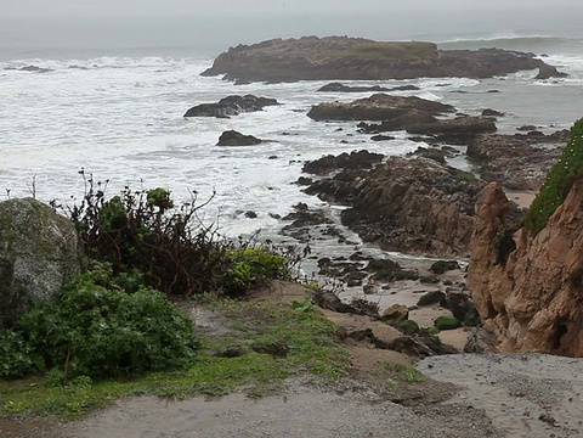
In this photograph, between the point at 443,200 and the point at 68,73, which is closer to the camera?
the point at 443,200

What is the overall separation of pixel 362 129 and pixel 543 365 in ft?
103

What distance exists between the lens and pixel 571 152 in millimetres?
12505

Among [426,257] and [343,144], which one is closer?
[426,257]

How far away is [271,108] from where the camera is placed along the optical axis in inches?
1830

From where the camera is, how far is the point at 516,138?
3325cm

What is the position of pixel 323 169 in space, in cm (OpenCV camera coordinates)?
(111, -170, 2908)

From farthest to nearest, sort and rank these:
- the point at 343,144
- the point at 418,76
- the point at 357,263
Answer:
the point at 418,76 > the point at 343,144 > the point at 357,263

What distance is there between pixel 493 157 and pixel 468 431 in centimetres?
2545

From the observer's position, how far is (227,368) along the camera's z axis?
6.45m

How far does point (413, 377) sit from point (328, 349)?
0.75 metres

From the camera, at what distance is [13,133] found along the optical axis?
120 feet

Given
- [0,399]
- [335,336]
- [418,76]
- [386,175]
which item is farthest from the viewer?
[418,76]

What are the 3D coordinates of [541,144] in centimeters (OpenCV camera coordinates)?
(956, -286, 3242)

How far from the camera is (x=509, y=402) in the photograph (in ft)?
20.2

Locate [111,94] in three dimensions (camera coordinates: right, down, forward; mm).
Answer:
(-11580, -7993, 53652)

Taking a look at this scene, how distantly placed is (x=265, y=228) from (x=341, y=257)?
9.64 feet

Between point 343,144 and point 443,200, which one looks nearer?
point 443,200

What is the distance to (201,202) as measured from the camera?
25116 millimetres

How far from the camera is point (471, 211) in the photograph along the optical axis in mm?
22650

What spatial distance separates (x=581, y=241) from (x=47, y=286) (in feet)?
24.4

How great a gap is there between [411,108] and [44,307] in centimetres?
3585

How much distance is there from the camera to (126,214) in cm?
874
